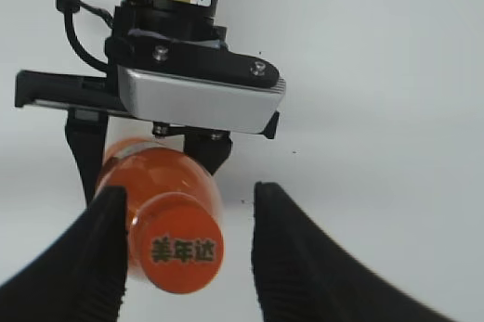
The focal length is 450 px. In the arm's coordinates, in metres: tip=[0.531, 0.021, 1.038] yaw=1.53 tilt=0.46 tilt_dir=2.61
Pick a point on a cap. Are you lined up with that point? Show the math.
Cap: pixel (175, 253)
Where the gripper would land: (149, 179)
Error right in the picture: about 0.003 m
Error up in the picture: about -0.020 m
Picture right, in the arm's axes = (cos(yaw), sin(yaw)) = (cos(1.53), sin(1.53)) = (0.041, 0.999)
Picture up, in the arm's axes = (-sin(yaw), cos(yaw)) = (-0.999, 0.041)
Move = error right * picture right + error up * picture up = 0.003 * (0.041, 0.999) + (-0.020) * (-0.999, 0.041) = (0.020, 0.002) m
Goal = tip + move = (0.531, 0.021) + (0.020, 0.002) = (0.551, 0.023) m
Distance to move = sqrt(0.020^2 + 0.002^2) = 0.02010 m
Lined up (within 0.02 m)? 0.02010 >= 0.02, so no
